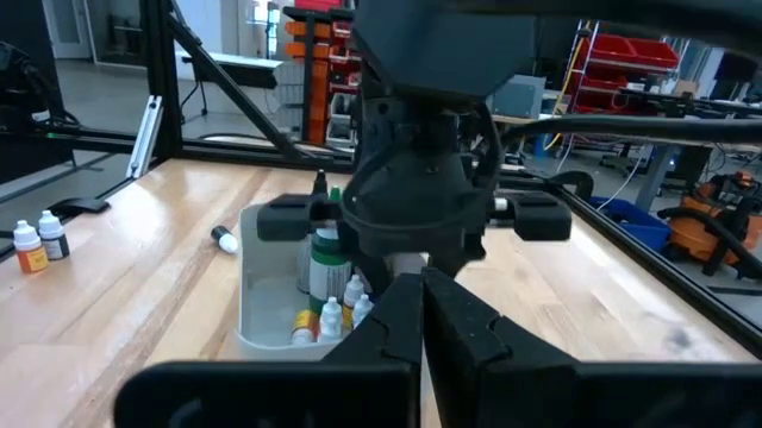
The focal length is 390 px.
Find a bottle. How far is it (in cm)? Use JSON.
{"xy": [51, 230], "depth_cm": 36.8}
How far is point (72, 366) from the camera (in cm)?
26.8
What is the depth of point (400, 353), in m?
0.061
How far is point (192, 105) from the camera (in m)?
3.431
